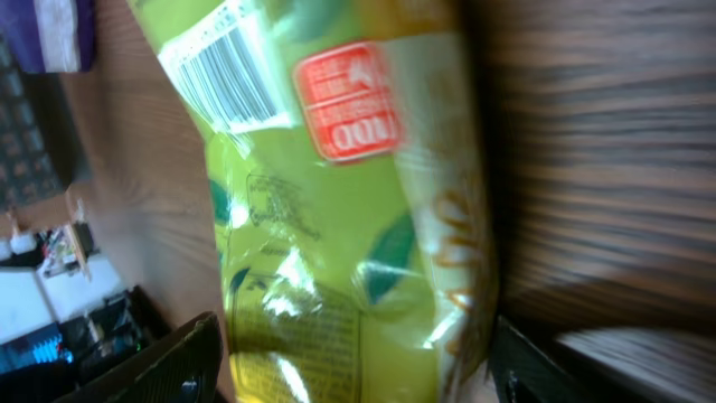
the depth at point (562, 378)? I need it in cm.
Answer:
The camera is 6.4cm from point (562, 378).
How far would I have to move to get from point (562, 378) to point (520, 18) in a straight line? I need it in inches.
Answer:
Somewhere around 2.8in.
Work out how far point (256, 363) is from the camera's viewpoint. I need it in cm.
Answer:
I'd estimate 8.6cm.
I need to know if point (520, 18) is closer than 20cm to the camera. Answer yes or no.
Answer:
Yes.
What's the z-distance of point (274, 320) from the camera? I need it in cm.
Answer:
Estimated at 8.3cm.
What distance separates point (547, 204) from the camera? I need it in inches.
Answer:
3.2in or so.
